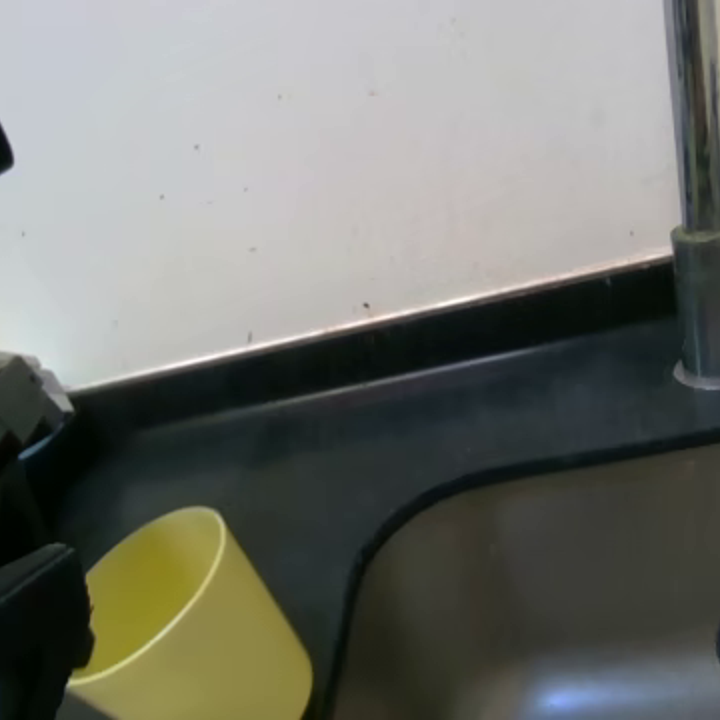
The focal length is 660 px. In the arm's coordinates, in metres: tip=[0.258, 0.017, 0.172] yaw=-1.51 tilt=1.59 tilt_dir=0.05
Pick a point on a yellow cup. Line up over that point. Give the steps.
Yellow cup: pixel (193, 613)
Going straight down, the gripper lands: below the picture
Gap right in the picture ~ -0.095 m
Gap up in the picture ~ 0.081 m
Picture right, in the arm's axes = (cos(yaw), sin(yaw)) = (cos(-1.51), sin(-1.51)) = (0.061, -0.998)
Picture up, in the arm's axes = (-sin(yaw), cos(yaw)) = (0.998, 0.061)
Move = gap right * picture right + gap up * picture up = -0.095 * (0.061, -0.998) + 0.081 * (0.998, 0.061) = (0.075, 0.100) m
Goal = tip + move = (0.258, 0.017) + (0.075, 0.100) = (0.333, 0.117) m
Distance to move = sqrt(0.075**2 + 0.100**2) = 0.125 m
Lined up already (within 0.02 m)? 0.125 >= 0.02, so no
